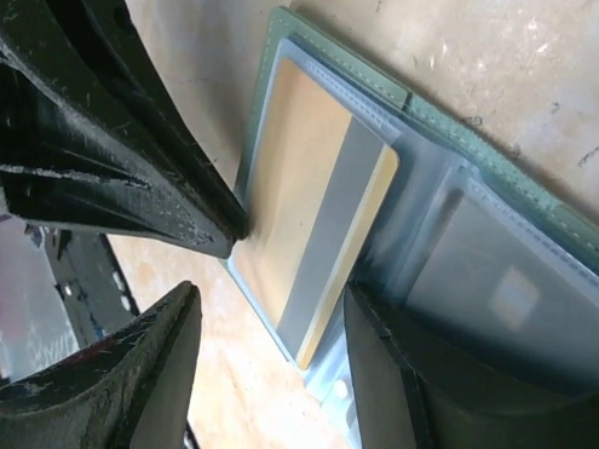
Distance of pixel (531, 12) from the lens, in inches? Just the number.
4.1
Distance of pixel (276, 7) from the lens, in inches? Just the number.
6.4
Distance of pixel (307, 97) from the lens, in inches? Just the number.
5.7
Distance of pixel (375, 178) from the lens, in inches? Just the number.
5.1
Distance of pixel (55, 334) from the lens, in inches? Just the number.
18.5
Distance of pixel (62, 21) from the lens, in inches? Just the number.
6.1
